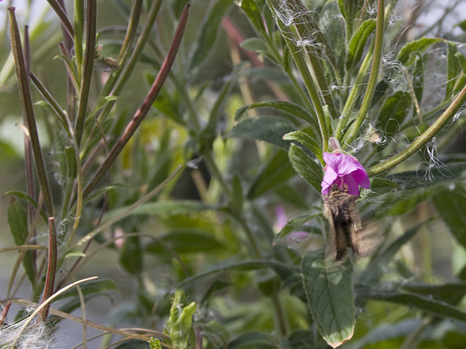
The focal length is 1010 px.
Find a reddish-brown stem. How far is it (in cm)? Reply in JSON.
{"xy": [144, 105], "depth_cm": 30.0}
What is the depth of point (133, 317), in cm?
41.8
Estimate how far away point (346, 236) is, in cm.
27.4
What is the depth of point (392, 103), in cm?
30.0
